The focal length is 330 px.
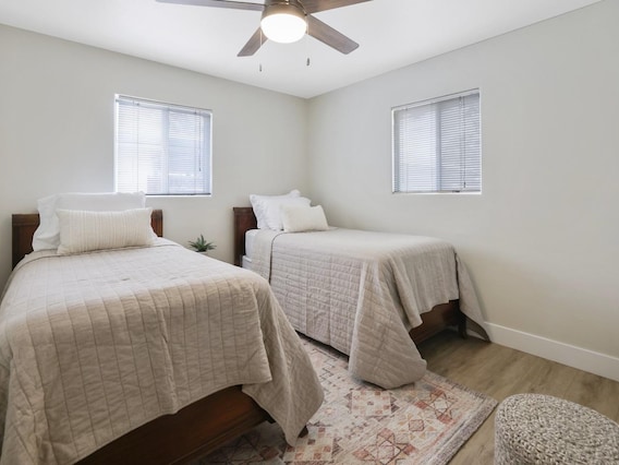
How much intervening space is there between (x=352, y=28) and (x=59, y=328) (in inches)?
101

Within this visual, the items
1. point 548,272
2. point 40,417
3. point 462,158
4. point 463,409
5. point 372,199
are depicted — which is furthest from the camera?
point 372,199

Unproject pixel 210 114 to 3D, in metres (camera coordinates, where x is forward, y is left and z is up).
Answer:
(3.41, 1.02, 1.23)

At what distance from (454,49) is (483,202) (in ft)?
4.34

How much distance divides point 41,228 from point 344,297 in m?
2.21

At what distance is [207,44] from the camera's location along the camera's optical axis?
268 centimetres

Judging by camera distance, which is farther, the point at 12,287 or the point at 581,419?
the point at 12,287

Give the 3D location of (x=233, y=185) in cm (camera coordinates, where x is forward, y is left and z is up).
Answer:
(359, 83, 52)

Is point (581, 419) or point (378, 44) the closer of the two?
point (581, 419)

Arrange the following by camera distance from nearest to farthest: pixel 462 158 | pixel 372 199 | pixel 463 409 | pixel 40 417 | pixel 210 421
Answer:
pixel 40 417, pixel 210 421, pixel 463 409, pixel 462 158, pixel 372 199

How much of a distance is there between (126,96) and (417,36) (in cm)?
251

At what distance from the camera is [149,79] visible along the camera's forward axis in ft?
9.87

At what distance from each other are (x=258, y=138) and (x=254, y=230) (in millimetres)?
1114

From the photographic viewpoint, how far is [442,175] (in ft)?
9.74

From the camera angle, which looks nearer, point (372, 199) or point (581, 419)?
point (581, 419)

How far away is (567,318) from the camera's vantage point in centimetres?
229

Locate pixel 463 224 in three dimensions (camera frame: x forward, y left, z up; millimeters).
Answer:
(2772, -1311, 70)

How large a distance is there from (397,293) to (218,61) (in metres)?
2.57

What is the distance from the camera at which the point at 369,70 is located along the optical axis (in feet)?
10.7

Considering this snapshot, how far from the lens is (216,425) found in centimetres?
136

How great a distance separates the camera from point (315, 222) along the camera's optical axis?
3302 millimetres

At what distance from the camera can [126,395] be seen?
1.13m

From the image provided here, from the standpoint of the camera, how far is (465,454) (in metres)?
1.50
